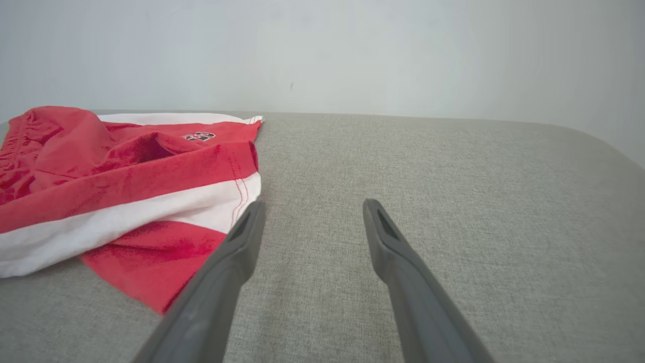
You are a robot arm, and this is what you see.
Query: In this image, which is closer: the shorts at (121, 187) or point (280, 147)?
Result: The shorts at (121, 187) is nearer.
